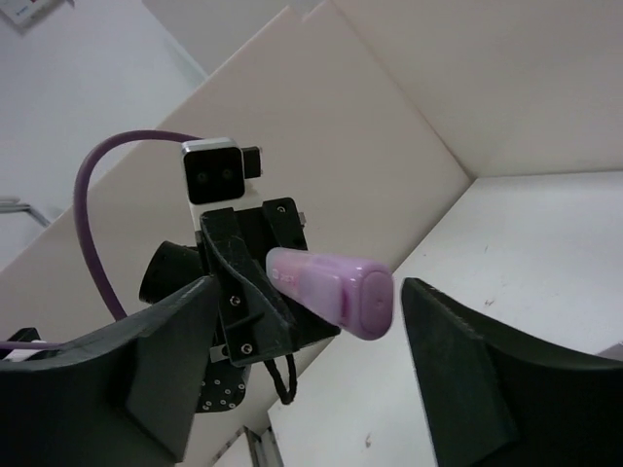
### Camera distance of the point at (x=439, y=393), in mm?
~105 millimeters

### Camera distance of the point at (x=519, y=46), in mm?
~547 millimeters

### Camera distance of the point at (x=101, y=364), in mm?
~69 millimeters

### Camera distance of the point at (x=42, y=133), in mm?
~1816 millimeters

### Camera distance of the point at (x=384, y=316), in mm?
~111 millimeters

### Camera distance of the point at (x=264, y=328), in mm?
~207 millimeters

